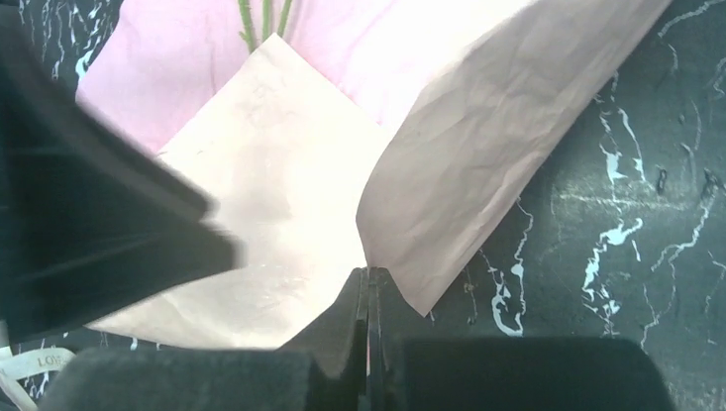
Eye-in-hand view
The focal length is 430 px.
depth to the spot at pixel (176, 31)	41.1 cm
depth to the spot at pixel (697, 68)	22.5 cm
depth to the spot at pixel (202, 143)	35.2 cm
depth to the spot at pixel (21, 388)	46.1 cm
